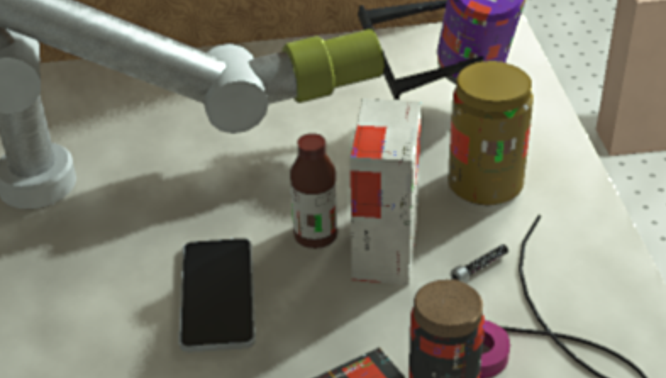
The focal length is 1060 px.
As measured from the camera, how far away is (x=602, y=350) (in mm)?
1037

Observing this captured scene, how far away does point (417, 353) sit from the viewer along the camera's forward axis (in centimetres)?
91.7

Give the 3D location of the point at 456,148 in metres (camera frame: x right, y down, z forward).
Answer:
(0.135, -0.044, 1.177)

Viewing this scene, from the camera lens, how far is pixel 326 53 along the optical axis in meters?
1.203

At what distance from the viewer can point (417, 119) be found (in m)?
1.060

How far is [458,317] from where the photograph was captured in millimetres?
888

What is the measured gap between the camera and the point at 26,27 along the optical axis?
1089mm

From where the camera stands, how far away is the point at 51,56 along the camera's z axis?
1524 millimetres

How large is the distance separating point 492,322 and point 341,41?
1.235ft

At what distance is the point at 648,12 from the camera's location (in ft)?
7.866

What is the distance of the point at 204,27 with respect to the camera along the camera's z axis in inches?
60.20

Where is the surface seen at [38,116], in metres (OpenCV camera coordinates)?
(-0.333, -0.083, 1.178)

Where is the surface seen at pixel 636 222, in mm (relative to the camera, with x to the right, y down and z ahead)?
(681, 77, 2460)
